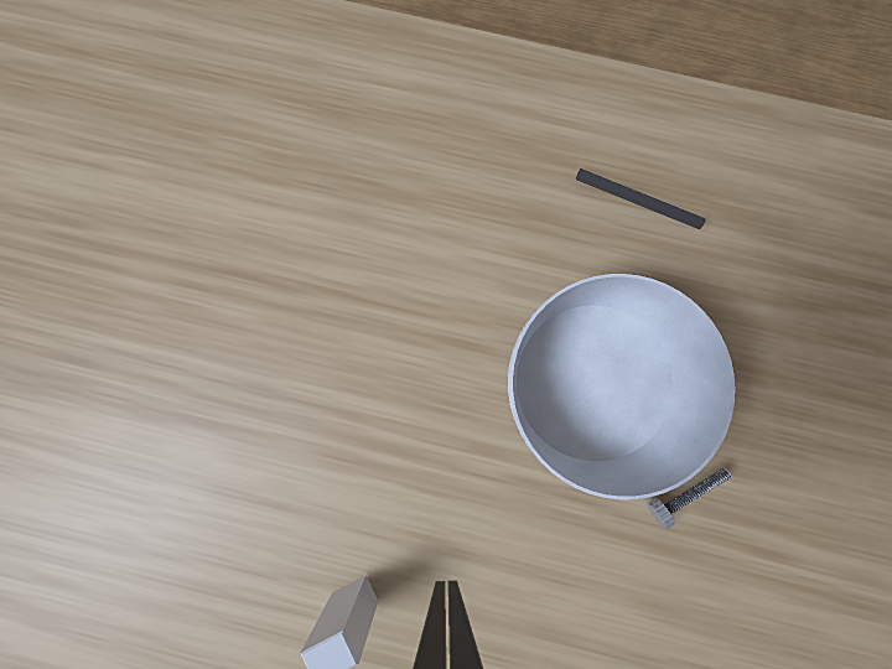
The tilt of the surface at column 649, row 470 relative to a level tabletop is 79°.
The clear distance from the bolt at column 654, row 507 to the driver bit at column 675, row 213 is 12.6cm.
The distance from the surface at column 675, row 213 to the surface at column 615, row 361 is 8.6cm.
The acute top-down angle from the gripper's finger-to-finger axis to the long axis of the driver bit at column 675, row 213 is 24°.
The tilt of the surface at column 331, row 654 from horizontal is 0°.
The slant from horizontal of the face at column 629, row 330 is 0°.
